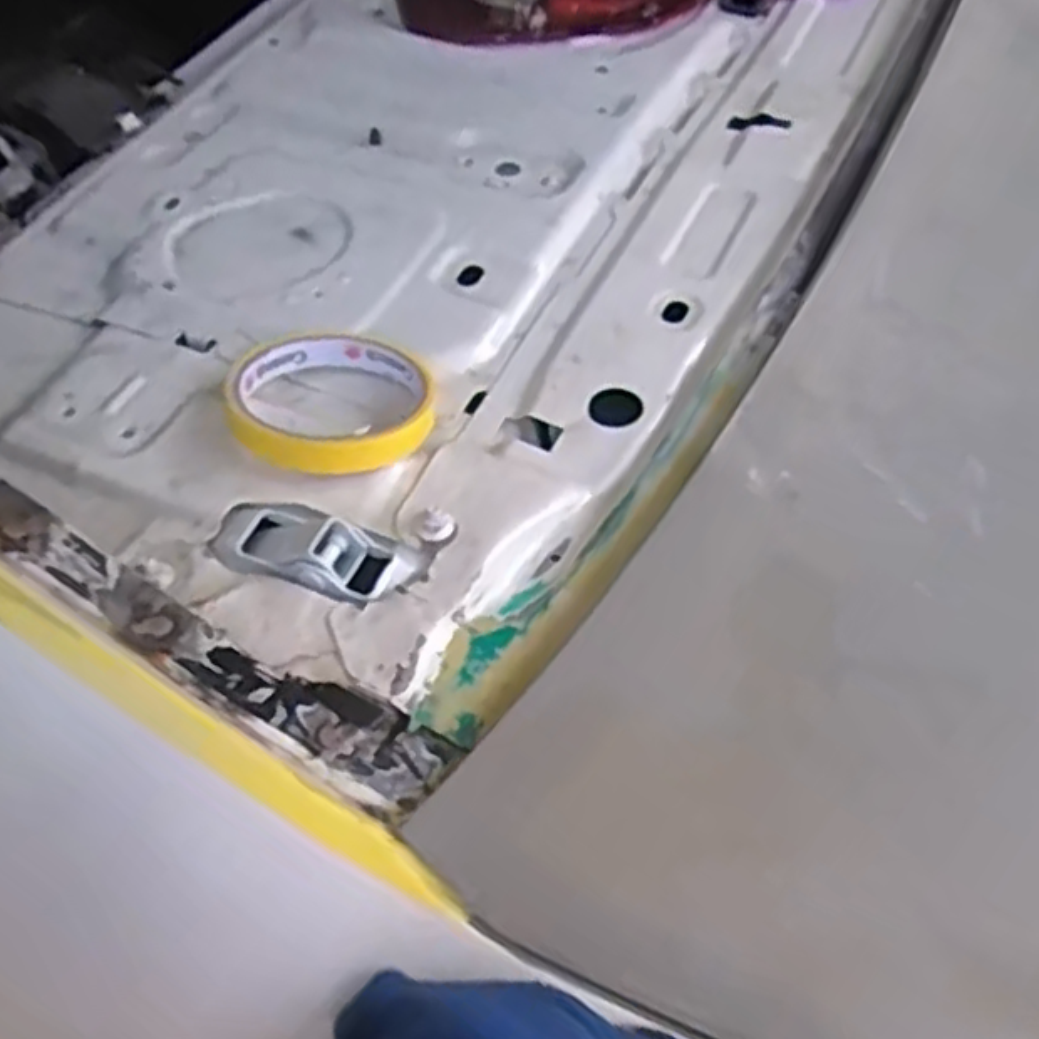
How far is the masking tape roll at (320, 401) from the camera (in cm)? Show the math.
Edge pixels: (224, 405), (435, 405)
Physical size ≈ 9.0 cm
Size in pixels = 435 - 224 = 211 px
Focal length ≈ 1020 px
Distance from the camera = focal length × physical size / size in pixels = 1020 × 9.0 / 211 = 43.5 cm
